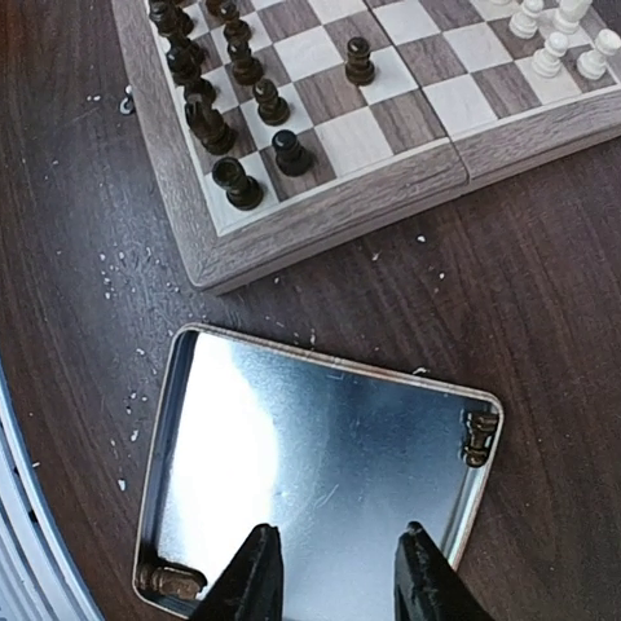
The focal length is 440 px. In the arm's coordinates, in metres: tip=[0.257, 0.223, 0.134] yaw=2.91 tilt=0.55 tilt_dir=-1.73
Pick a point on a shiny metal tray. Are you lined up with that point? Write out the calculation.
Shiny metal tray: pixel (329, 449)
Going straight down, the gripper lands at: (350, 449)
Offset right in the image ≈ -0.010 m
Offset up in the image ≈ 0.001 m
Image right, in the arm's axes = (cos(yaw), sin(yaw)) = (cos(2.91), sin(2.91)) = (-0.973, 0.230)
Image up, in the arm's axes = (-sin(yaw), cos(yaw)) = (-0.230, -0.973)
Move = offset right × image right + offset up × image up = -0.010 × (-0.973, 0.230) + 0.001 × (-0.230, -0.973) = (0.010, -0.003) m
New position = tip + move = (0.257, 0.223) + (0.010, -0.003) = (0.267, 0.220) m
Distance to move = √(0.010² + (-0.003)²) = 0.010 m
Lined up (within 0.02 m)? 0.010 < 0.02, so yes
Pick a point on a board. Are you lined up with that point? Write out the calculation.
Board: pixel (456, 117)
Going straight down, the gripper lands at: (350, 449)
Offset right in the image ≈ 0.059 m
Offset up in the image ≈ 0.161 m
Image right, in the arm's axes = (cos(yaw), sin(yaw)) = (cos(2.91), sin(2.91)) = (-0.973, 0.230)
Image up, in the arm's axes = (-sin(yaw), cos(yaw)) = (-0.230, -0.973)
Move = offset right × image right + offset up × image up = 0.059 × (-0.973, 0.230) + 0.161 × (-0.230, -0.973) = (-0.094, -0.143) m
New position = tip + move = (0.257, 0.223) + (-0.094, -0.143) = (0.163, 0.080) m
Distance to move = √((-0.094)² + (-0.143)²) = 0.171 m
Lined up (within 0.02 m)? 0.171 ≥ 0.02, so no
